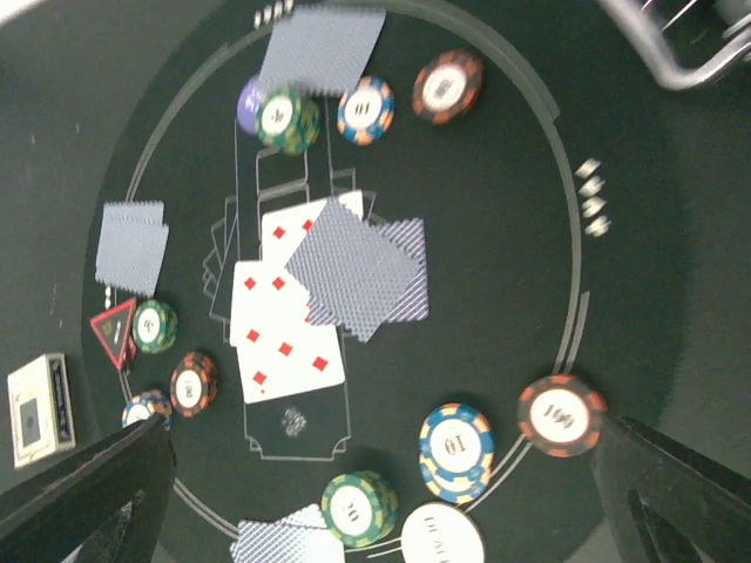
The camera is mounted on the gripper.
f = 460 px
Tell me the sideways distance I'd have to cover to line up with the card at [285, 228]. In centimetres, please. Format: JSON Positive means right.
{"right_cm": -6.9}
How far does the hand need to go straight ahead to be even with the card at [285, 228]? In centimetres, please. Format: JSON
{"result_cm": 24.4}
